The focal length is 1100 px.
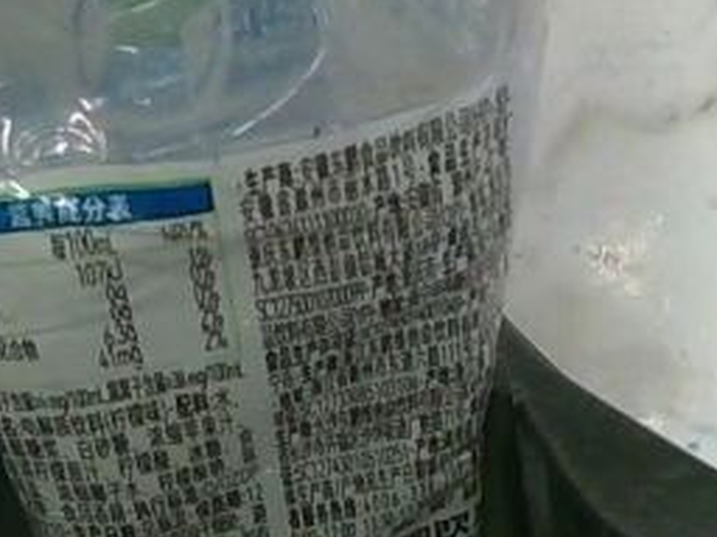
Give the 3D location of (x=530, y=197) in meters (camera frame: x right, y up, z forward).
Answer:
(0.037, 0.016, 0.239)

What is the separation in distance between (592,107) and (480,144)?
15.6 cm

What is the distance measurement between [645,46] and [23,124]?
0.181m

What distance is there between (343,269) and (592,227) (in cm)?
16.1

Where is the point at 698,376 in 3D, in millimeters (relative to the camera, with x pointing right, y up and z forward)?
(73, -23, 241)

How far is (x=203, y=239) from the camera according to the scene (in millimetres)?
82

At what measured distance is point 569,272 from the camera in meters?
0.240

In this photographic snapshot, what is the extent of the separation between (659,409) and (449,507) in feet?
0.569

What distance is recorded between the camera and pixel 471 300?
0.312 feet

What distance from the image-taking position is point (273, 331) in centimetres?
8.8

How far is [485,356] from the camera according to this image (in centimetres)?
10.2

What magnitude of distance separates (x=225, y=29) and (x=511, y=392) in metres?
0.045

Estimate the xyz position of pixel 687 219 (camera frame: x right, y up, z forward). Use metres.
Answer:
(0.070, 0.011, 0.237)

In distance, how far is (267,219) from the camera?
0.269 ft

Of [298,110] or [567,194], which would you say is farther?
[567,194]

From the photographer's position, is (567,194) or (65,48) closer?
(65,48)

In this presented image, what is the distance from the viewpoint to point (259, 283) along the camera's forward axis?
85mm

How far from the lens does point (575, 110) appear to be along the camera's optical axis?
0.775ft

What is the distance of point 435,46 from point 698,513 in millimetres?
37

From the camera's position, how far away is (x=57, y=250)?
80mm
